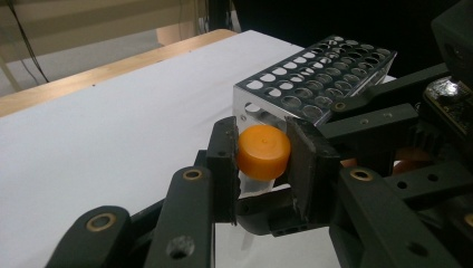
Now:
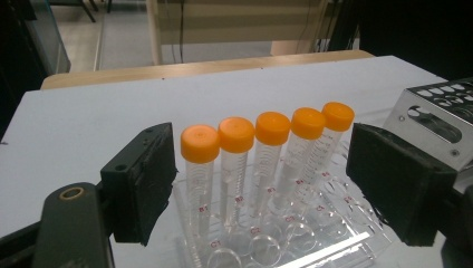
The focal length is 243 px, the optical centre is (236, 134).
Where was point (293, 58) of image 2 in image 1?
[145, 57]
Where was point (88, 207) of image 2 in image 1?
on the gripper
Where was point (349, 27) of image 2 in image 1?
[222, 1]
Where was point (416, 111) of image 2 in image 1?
[251, 107]
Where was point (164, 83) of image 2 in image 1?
out of view
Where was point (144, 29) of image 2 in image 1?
out of view
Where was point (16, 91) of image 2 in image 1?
out of view
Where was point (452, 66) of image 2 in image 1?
[314, 24]
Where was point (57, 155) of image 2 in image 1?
out of view
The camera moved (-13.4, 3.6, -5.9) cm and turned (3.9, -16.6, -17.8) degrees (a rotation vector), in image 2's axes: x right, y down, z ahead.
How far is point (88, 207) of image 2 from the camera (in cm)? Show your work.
Match in image 1: it moves with the camera, so can't triangulate
Depth ~ 5.6 cm
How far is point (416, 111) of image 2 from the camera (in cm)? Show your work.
Match in image 1: (251, 107)
Lens distortion: small
Corrected for the turn = (251, 107) rotated by (-3.9, 16.6, 17.8) degrees = (329, 140)
Disparity in x = 329 - 416 = -87 px
Pixels from centre = 329 - 236 = 93 px
Depth = (focal length * move right - pixels from centre * move ahead) / disparity = (243 * (-13.4) - 93 * (-5.9)) / (-87) = (-3256.2 - (-548.7)) / (-87) = -2707.5 / (-87) = 31.1 cm
